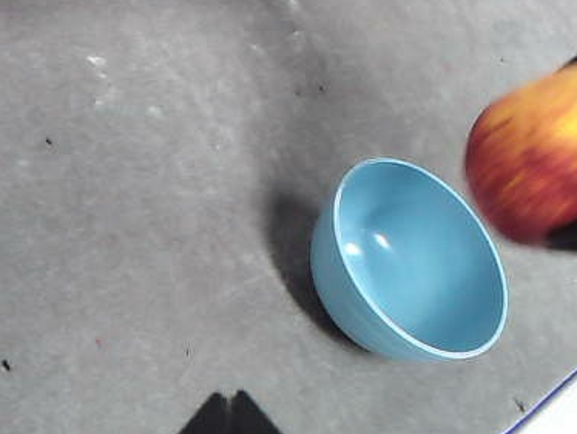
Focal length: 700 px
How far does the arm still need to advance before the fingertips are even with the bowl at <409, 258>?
approx. 31.1 centimeters

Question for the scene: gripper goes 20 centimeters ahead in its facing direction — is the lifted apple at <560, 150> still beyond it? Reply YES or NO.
NO

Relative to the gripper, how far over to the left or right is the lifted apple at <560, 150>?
10.6 centimeters right

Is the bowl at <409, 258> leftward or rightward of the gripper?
right

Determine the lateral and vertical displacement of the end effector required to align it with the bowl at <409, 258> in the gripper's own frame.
11.3 centimeters right, 9.6 centimeters down

